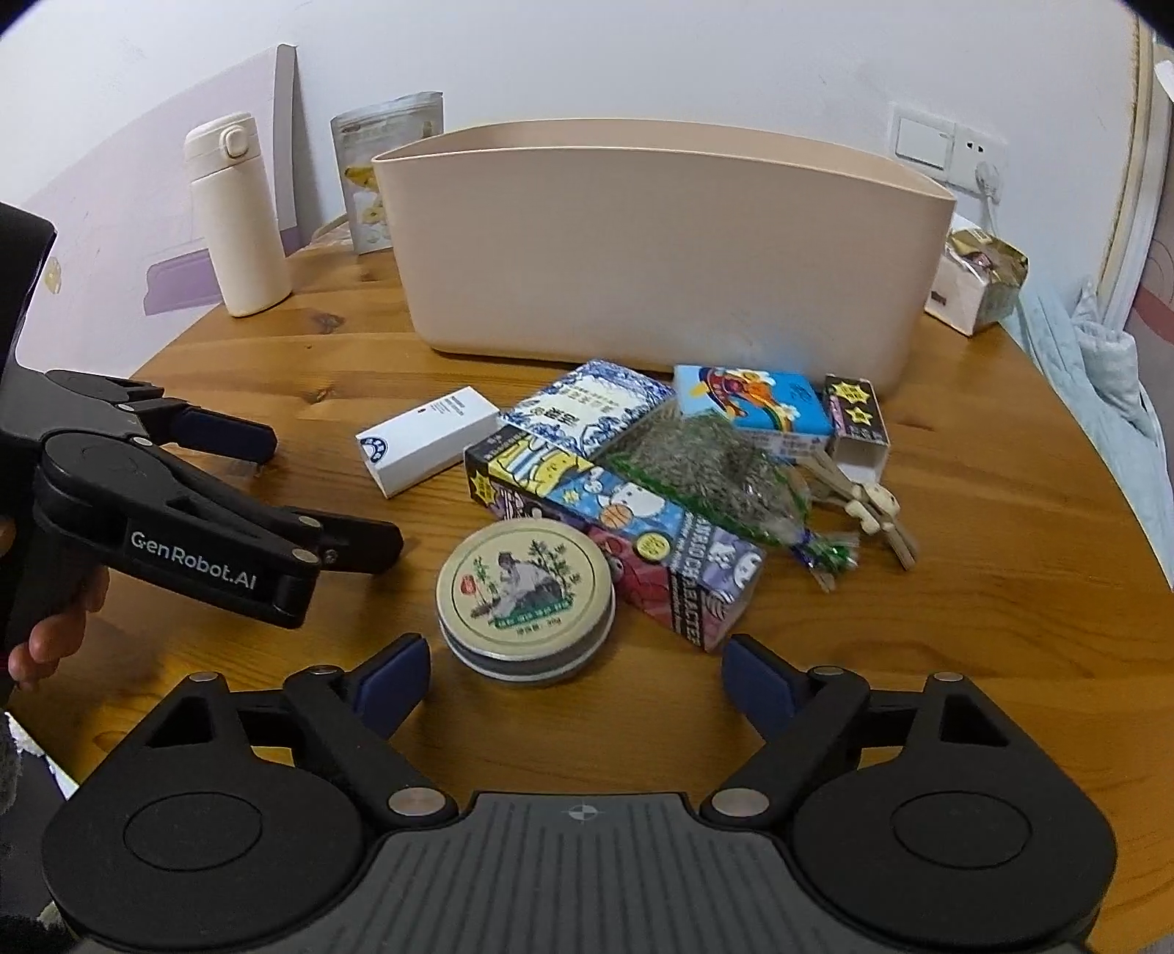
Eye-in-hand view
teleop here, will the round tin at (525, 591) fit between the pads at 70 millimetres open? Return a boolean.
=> True
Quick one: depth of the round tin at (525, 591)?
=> Depth: 0.159 metres.
